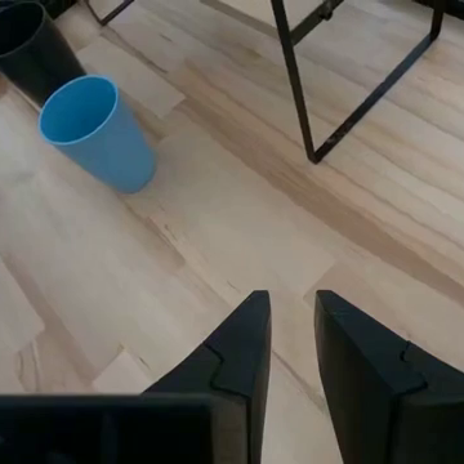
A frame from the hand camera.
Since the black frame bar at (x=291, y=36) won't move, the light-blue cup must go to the right in the image to meet it.
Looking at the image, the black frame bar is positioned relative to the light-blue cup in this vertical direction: up.
